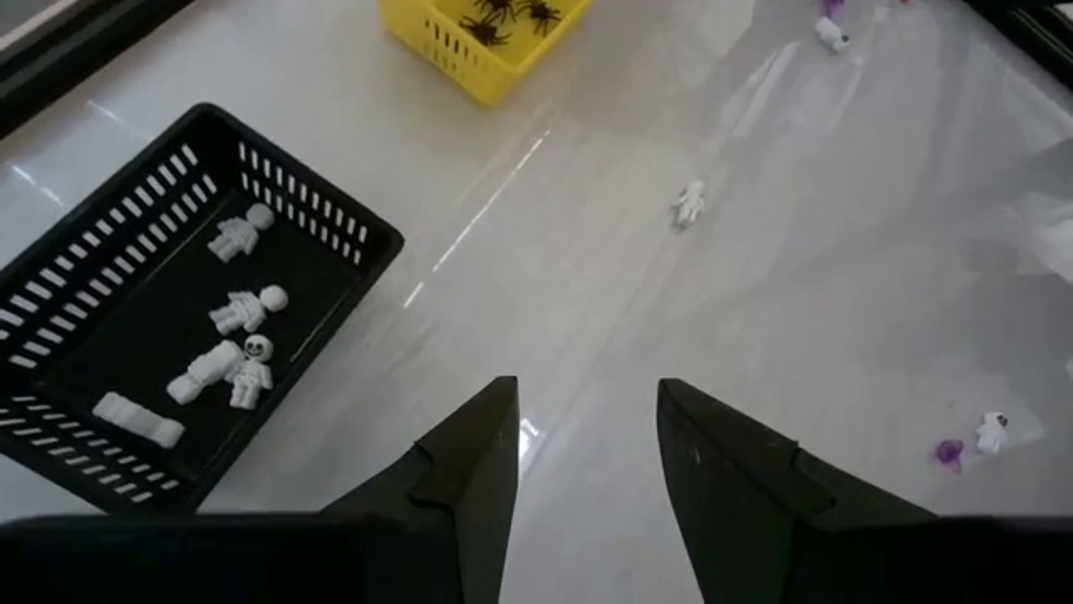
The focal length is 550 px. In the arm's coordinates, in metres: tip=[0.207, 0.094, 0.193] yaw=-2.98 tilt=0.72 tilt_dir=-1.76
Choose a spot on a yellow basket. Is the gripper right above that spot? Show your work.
Yellow basket: pixel (440, 42)
Spot straight below the gripper: (455, 456)
Offset right in the picture ≈ -0.025 m
Offset up in the picture ≈ 0.235 m
Picture right, in the arm's axes = (cos(yaw), sin(yaw)) = (cos(-2.98), sin(-2.98)) = (-0.987, -0.161)
Picture up, in the arm's axes = (-sin(yaw), cos(yaw)) = (0.161, -0.987)
Move = offset right · picture right + offset up · picture up = -0.025 · (-0.987, -0.161) + 0.235 · (0.161, -0.987) = (0.063, -0.228) m
Target = tip + move = (0.207, 0.094) + (0.063, -0.228) = (0.270, -0.134) m
Distance to move = √(0.063² + (-0.228)²) = 0.237 m
Lined up (within 0.02 m)? 0.237 ≥ 0.02, so no
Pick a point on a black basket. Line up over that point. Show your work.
Black basket: pixel (321, 208)
Spot straight below the gripper: (455, 456)
Offset right in the picture ≈ -0.078 m
Offset up in the picture ≈ 0.115 m
Picture right, in the arm's axes = (cos(yaw), sin(yaw)) = (cos(-2.98), sin(-2.98)) = (-0.987, -0.161)
Picture up, in the arm's axes = (-sin(yaw), cos(yaw)) = (0.161, -0.987)
Move = offset right · picture right + offset up · picture up = -0.078 · (-0.987, -0.161) + 0.115 · (0.161, -0.987) = (0.096, -0.101) m
Target = tip + move = (0.207, 0.094) + (0.096, -0.101) = (0.303, -0.007) m
Distance to move = √(0.096² + (-0.101)²) = 0.139 m
Lined up to begin with (within 0.02 m)? 0.139 ≥ 0.02, so no
